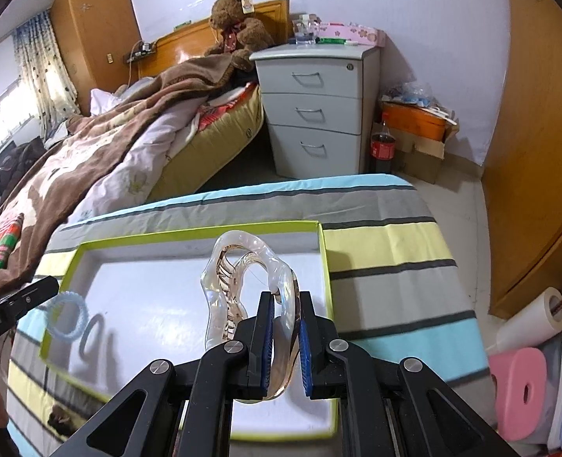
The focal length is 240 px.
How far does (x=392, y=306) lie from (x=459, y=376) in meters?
0.081

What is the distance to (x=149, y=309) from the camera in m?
0.184

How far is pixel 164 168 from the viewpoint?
2.064 ft

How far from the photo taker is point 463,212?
2.714 feet

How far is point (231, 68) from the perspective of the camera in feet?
2.718

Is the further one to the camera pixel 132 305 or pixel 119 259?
pixel 119 259

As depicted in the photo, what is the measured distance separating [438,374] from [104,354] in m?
0.278

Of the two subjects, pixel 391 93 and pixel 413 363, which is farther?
pixel 391 93

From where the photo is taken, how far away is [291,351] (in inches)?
3.87

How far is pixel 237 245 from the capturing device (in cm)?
13.1

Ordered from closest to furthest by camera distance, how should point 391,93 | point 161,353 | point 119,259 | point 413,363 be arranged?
point 413,363, point 161,353, point 119,259, point 391,93

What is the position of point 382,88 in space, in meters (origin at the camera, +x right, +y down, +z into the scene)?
(0.486, -0.679, 0.945)

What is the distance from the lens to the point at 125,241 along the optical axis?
0.698 ft

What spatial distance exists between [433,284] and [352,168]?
796 millimetres

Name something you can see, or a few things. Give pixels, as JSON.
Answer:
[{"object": "pink stool", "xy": [519, 387]}]

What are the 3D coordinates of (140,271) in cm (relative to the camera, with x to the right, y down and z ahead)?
(-14.3, 4.3, 21.3)

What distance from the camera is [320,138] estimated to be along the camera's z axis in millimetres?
862
